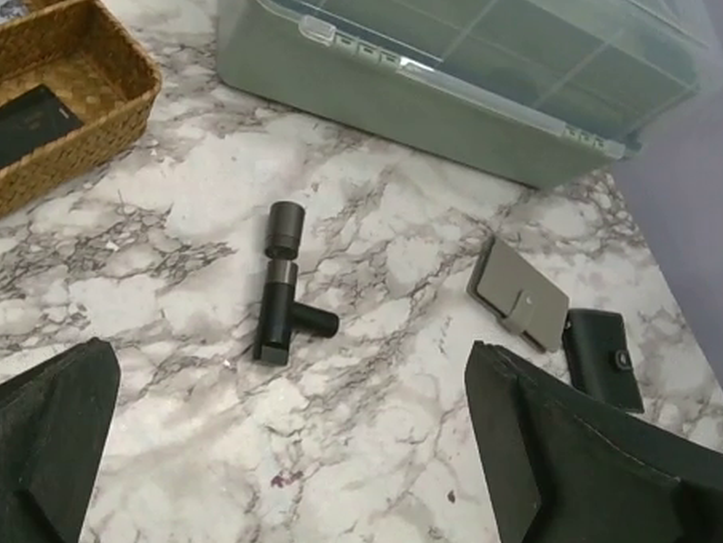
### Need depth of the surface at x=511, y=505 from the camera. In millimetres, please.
124

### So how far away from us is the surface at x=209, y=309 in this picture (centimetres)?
44.2

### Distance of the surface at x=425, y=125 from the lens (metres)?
0.579

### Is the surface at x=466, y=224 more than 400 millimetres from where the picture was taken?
yes

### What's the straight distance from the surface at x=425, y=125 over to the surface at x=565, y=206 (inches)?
9.6

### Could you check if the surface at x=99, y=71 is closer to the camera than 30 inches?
yes

